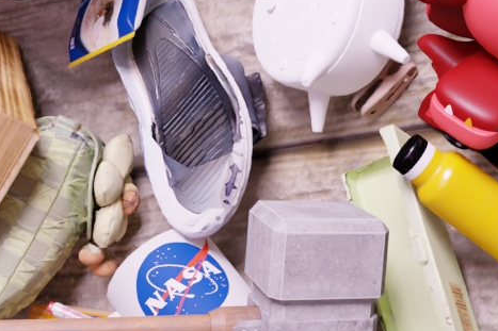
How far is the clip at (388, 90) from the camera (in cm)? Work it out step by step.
Opposite edges: (359, 114), (414, 62)
Real size ≈ 6.0 cm
Size in the image = sqrt((414 - 359)^2 + (114 - 62)^2) = 76 px
Focal length ≈ 980 px
Depth = focal length * real size / size in the image = 980 * 6.0 / 76 = 77.4 cm
